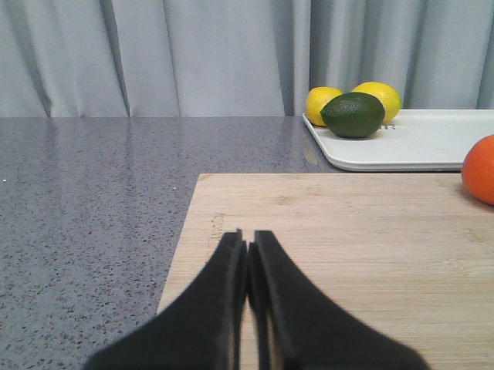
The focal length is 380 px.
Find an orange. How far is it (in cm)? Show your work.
Location: (477, 169)
Endpoints: (477, 142), (477, 198)
Span in the image = 198 − 142 = 56 px
Physical span ≈ 5.0 cm
Depth = focal length × physical span / span in the image = 380 × 5.0 / 56 = 33.9 cm
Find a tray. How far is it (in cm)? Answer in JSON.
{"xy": [422, 140], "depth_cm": 53.4}
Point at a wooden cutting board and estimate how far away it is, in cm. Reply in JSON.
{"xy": [397, 246], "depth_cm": 26.2}
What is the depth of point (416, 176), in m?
0.379
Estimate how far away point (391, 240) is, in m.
0.269
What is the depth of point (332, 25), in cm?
65.9
